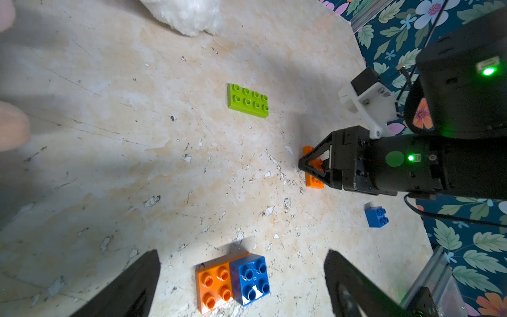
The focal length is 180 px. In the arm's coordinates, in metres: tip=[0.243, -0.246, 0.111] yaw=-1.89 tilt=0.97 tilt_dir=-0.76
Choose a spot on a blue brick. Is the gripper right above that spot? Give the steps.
Blue brick: at (249, 269)
Where the gripper would land: (192, 248)
Error right in the image ≈ 0.046 m
Error up in the image ≈ -0.016 m
Image right, in the arm's axes = (cos(yaw), sin(yaw)) = (cos(-1.89), sin(-1.89)) = (-0.314, -0.949)
Image up, in the arm's axes = (-sin(yaw), cos(yaw)) = (0.949, -0.314)
Move = error right × image right + error up × image up = 0.046 × (-0.314, -0.949) + (-0.016) × (0.949, -0.314) = (-0.030, -0.039) m
Target = tip + move = (0.243, -0.246) + (-0.030, -0.039) = (0.213, -0.285) m
Distance to move = √((-0.030)² + (-0.039)²) = 0.049 m
Lined up (within 0.02 m)? 0.049 ≥ 0.02, so no
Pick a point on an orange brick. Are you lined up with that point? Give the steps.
Orange brick: at (317, 165)
Where the gripper would land: (192, 248)
Error right in the image ≈ 0.163 m
Error up in the image ≈ 0.098 m
Image right, in the arm's axes = (cos(yaw), sin(yaw)) = (cos(-1.89), sin(-1.89)) = (-0.314, -0.949)
Image up, in the arm's axes = (-sin(yaw), cos(yaw)) = (0.949, -0.314)
Move = error right × image right + error up × image up = 0.163 × (-0.314, -0.949) + 0.098 × (0.949, -0.314) = (0.042, -0.185) m
Target = tip + move = (0.243, -0.246) + (0.042, -0.185) = (0.285, -0.431) m
Distance to move = √(0.042² + (-0.185)²) = 0.190 m
Lined up (within 0.02 m)? 0.190 ≥ 0.02, so no
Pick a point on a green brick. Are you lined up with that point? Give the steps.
Green brick: at (247, 101)
Where the gripper would land: (192, 248)
Error right in the image ≈ 0.054 m
Error up in the image ≈ 0.174 m
Image right, in the arm's axes = (cos(yaw), sin(yaw)) = (cos(-1.89), sin(-1.89)) = (-0.314, -0.949)
Image up, in the arm's axes = (-sin(yaw), cos(yaw)) = (0.949, -0.314)
Move = error right × image right + error up × image up = 0.054 × (-0.314, -0.949) + 0.174 × (0.949, -0.314) = (0.148, -0.106) m
Target = tip + move = (0.243, -0.246) + (0.148, -0.106) = (0.391, -0.352) m
Distance to move = √(0.148² + (-0.106)²) = 0.182 m
Lined up (within 0.02 m)? 0.182 ≥ 0.02, so no
